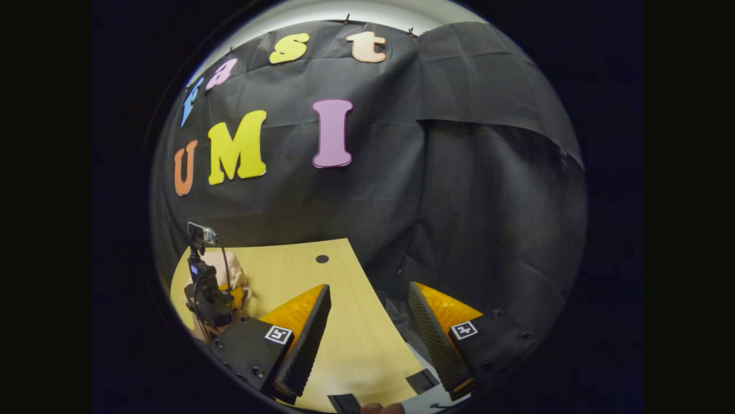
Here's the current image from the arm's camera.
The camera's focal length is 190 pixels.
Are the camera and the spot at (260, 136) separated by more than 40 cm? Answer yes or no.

yes

